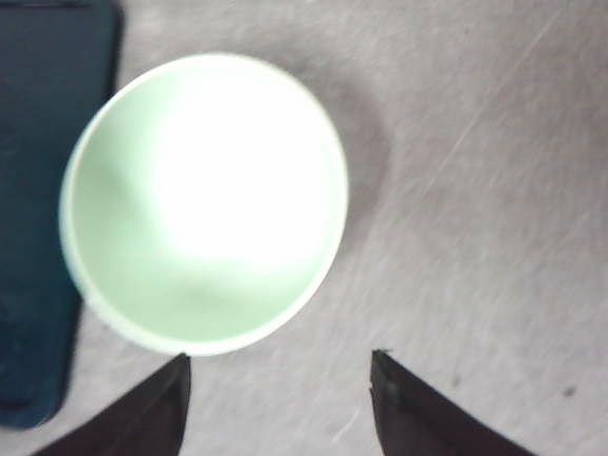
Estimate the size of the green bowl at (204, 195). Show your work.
Actual span ≈ 14.2 cm
Opposite edges: (97, 312), (313, 96)
Apparent span = √((313 − 97)² + (312 − 96)²) = 305 px
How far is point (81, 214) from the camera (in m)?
0.237
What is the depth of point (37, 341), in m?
0.283
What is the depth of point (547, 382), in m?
0.237
